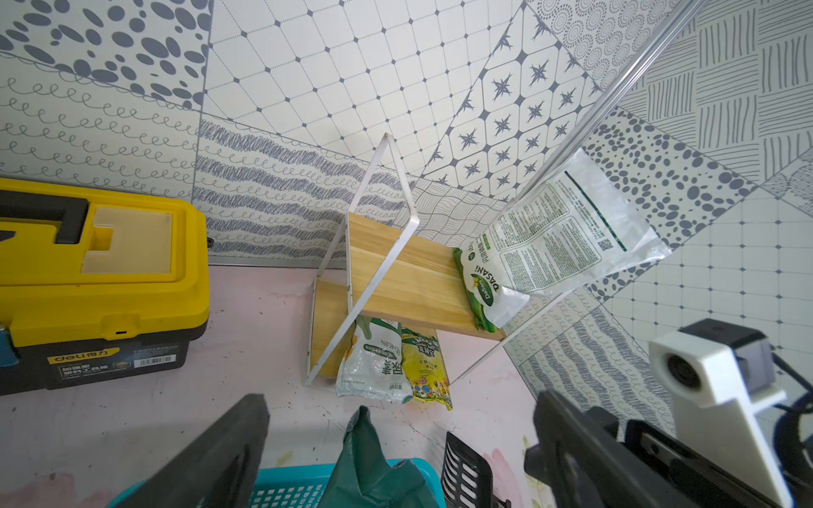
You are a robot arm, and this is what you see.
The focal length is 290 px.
- Is the tall dark green plastic bag seen at (365, 484) found on the right side of the jaws from the camera's view?
A) No
B) Yes
- A
- How far to the side of the end effector does the toolbox seen at (106, 267) lie?
A) 299 mm right
B) 299 mm left
- B
- Looking down the gripper's axis, how far ahead of the tips is the basket seen at (286, 487)?
A) 230 mm
B) 107 mm
C) 73 mm
D) 157 mm
- B
- How much should the claw move across and up or down to aim at the basket seen at (286, 487)?
A) 127 mm right; 277 mm up
B) 127 mm right; 277 mm down
C) 127 mm left; 277 mm down
D) 127 mm left; 277 mm up
- C
- Is the gripper going to be short of the toolbox seen at (106, 267) even after moving 86 mm in the direction it points?
A) Yes
B) No
- A
